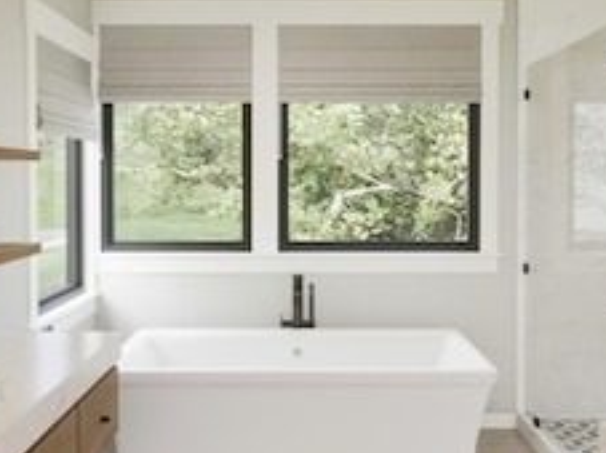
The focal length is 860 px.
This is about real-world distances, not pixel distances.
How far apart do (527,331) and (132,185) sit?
237 cm

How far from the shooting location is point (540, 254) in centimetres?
464

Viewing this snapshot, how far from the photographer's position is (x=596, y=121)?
14.4 ft

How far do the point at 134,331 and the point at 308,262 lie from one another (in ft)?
3.34

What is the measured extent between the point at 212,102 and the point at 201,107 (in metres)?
0.10

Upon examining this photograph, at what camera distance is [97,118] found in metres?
4.66

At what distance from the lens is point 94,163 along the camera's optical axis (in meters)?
4.73

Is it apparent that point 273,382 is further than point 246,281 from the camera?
No

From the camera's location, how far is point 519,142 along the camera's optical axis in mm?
4706

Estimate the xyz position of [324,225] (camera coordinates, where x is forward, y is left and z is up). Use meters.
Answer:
(4.84, -0.12, 0.01)

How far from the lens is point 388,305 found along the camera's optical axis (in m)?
4.77

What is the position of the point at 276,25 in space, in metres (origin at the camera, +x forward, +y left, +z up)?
(4.70, 0.15, 1.10)

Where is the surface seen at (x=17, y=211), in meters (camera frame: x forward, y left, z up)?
(3.44, 1.15, 0.06)

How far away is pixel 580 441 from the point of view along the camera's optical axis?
14.3ft

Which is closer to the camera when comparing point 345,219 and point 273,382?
point 273,382

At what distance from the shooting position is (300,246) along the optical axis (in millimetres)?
4820

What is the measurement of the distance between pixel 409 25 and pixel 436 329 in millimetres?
1670

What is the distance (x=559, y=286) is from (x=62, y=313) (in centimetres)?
255

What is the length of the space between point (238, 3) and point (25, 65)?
148 centimetres

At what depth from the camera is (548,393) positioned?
468 cm
